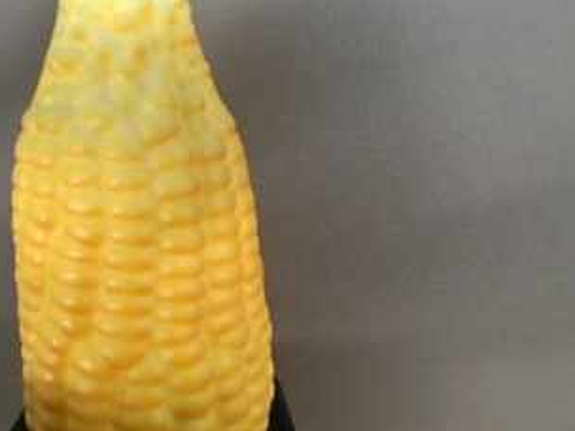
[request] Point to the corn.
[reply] <137, 337>
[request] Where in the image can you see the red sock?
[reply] No red sock visible
